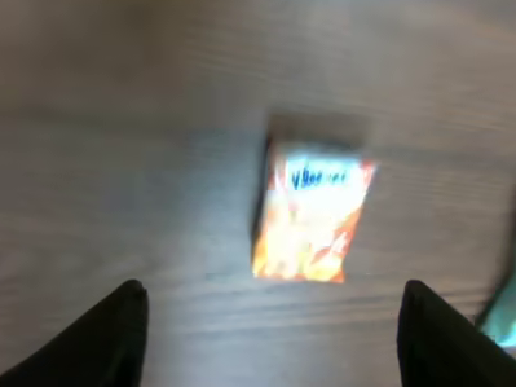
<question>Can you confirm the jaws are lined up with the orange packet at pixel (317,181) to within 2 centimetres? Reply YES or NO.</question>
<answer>NO</answer>
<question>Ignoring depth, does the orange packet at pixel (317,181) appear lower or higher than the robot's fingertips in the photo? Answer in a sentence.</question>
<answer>The orange packet at pixel (317,181) is higher in the photo.</answer>
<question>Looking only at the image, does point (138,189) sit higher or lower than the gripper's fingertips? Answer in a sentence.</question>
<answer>Point (138,189) is higher in the image.</answer>
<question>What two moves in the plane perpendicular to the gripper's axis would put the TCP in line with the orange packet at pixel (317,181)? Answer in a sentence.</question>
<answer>To center the orange packet at pixel (317,181) on the tool axis, the gripper moves 2.6 centimetres to the right and 3.6 centimetres down.</answer>
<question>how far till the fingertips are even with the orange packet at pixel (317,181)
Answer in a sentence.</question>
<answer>Along the tool axis, the orange packet at pixel (317,181) sits beyond the tool tip by 11.9 centimetres.</answer>
